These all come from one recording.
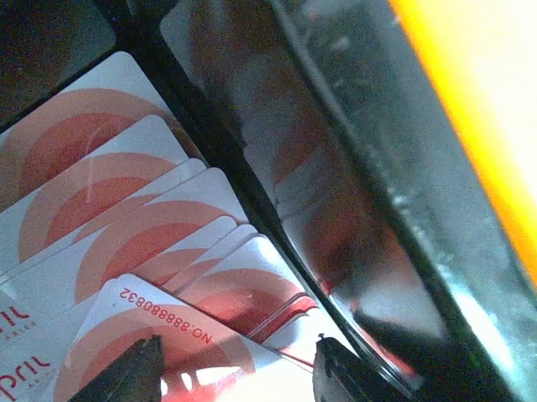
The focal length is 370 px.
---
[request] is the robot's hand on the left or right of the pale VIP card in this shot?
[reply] right
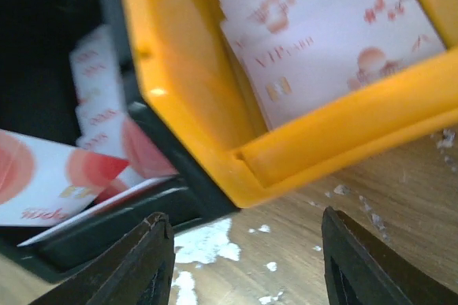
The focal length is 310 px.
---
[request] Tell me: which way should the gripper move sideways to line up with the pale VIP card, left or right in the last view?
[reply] right
